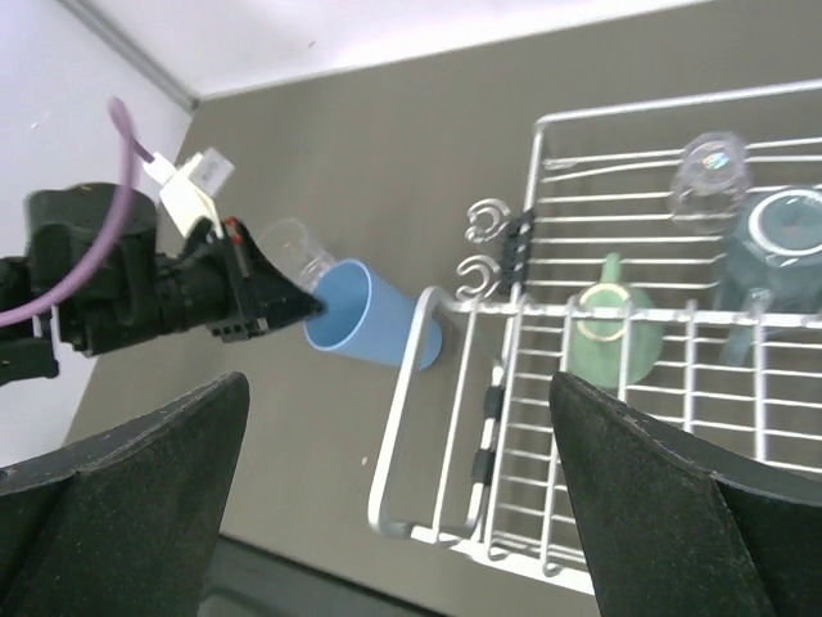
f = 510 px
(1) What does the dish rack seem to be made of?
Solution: White-coated metal wire
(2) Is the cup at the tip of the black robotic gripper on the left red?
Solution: No, that cup is blue.
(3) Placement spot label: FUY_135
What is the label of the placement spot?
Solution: FUY_135
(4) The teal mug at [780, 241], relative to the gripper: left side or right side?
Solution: Should be right.
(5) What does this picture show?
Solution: A wrist or gripper camera looks down at a grey surface with a white wire dish rack holding several cups, while a black robotic gripper reaches toward a blue cup lying on its side.
